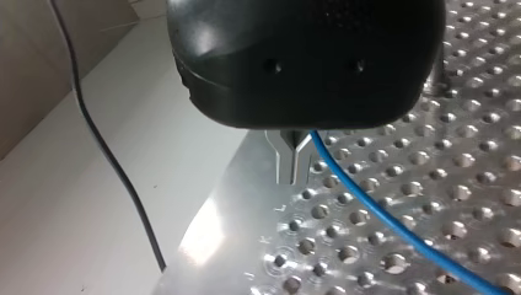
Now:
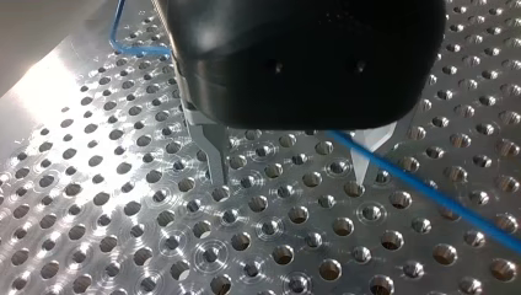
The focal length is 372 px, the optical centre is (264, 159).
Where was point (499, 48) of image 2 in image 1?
out of view
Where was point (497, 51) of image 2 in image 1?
out of view
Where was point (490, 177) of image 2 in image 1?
out of view
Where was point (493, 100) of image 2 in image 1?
out of view
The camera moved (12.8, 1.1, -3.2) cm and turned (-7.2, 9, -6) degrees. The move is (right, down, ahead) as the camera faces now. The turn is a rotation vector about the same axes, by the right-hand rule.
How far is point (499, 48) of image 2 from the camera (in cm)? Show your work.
In image 1: out of view, so can't triangulate
Depth ≈ 21.3 cm
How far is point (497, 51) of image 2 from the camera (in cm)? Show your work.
In image 1: out of view, so can't triangulate
Depth ≈ 21.2 cm
